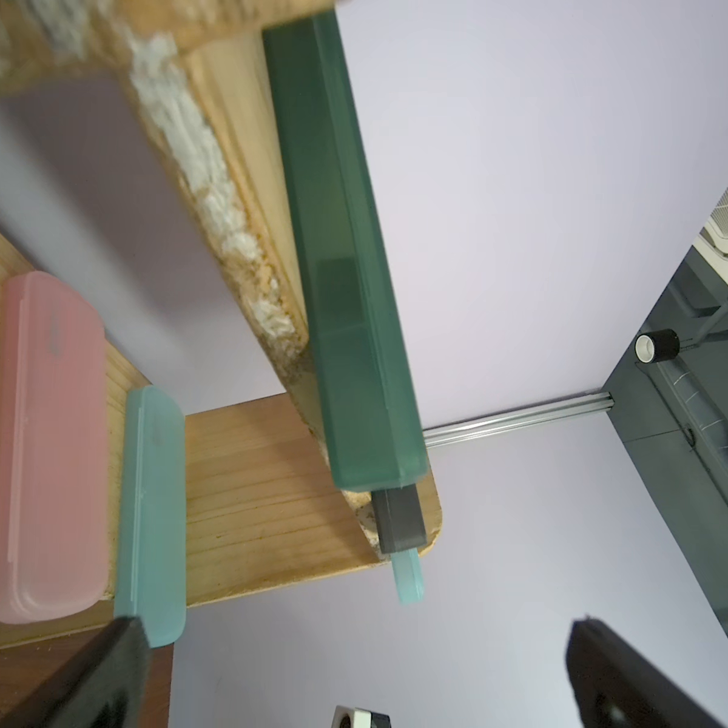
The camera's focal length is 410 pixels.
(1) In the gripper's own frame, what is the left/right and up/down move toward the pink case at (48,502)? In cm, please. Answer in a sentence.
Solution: To line the gripper up with the pink case at (48,502) in its own frame, it should move 19.9cm left and 8.0cm down.
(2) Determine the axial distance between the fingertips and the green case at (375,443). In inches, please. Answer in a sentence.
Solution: The gripper's remaining advance to be level with the green case at (375,443) is 1.2in.
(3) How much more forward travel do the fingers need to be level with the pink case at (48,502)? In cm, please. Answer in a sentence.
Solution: Counting only the direction the gripper points, the pink case at (48,502) is ahead of the jaw tips by 13.6cm.
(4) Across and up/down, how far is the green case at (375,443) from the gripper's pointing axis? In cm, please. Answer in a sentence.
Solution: The in-plane displacement from the gripper axis to the green case at (375,443) amounts to 0.1cm right and 2.8cm up.
